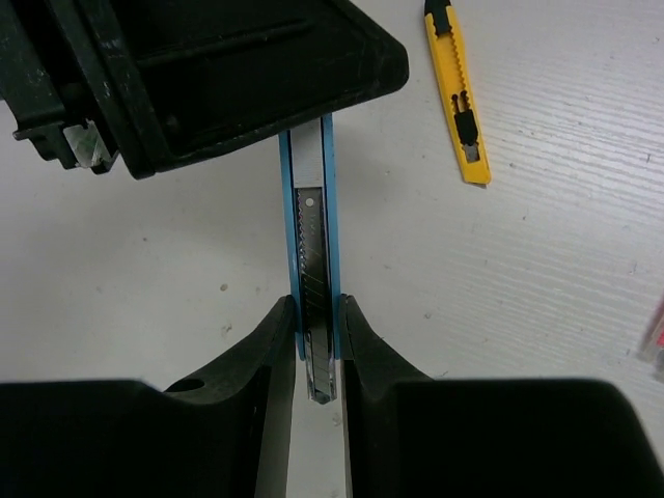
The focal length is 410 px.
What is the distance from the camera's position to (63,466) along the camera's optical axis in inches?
1.17

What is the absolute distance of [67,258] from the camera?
303 millimetres

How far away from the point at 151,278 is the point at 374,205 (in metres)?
0.162

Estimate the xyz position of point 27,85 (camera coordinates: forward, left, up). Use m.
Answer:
(0.084, 0.064, 0.035)

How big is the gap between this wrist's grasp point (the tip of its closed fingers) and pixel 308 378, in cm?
2.8

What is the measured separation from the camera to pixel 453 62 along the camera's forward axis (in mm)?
213

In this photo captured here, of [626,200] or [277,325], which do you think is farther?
[626,200]

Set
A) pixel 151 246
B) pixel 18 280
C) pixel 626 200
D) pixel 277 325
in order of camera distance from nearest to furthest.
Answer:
1. pixel 277 325
2. pixel 626 200
3. pixel 151 246
4. pixel 18 280

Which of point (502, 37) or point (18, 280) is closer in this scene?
point (502, 37)

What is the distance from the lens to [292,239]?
139 mm

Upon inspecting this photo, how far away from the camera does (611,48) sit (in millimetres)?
195

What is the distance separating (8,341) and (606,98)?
43.8cm

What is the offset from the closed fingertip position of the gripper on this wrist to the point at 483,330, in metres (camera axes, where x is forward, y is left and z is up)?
(0.068, -0.085, -0.022)

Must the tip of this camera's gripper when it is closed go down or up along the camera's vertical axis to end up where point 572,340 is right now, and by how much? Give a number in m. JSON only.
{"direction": "down", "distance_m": 0.025}

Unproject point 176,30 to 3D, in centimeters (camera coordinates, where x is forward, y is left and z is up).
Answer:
(9.7, 3.7, 5.3)

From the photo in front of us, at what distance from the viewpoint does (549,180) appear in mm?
205

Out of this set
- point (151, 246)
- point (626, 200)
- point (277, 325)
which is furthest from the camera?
point (151, 246)

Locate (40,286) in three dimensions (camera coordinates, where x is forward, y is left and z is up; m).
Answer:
(0.313, 0.226, -0.027)

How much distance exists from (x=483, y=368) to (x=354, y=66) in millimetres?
170

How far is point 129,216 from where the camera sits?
0.935 feet

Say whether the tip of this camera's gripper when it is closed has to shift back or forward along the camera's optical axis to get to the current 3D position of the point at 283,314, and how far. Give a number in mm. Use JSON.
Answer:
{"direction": "back", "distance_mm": 27}

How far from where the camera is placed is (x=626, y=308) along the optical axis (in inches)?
7.73

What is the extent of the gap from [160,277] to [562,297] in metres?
0.245

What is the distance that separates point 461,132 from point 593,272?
0.096 m

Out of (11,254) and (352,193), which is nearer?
(352,193)

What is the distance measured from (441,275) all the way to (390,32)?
13.8 cm

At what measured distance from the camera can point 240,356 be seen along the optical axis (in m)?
0.091
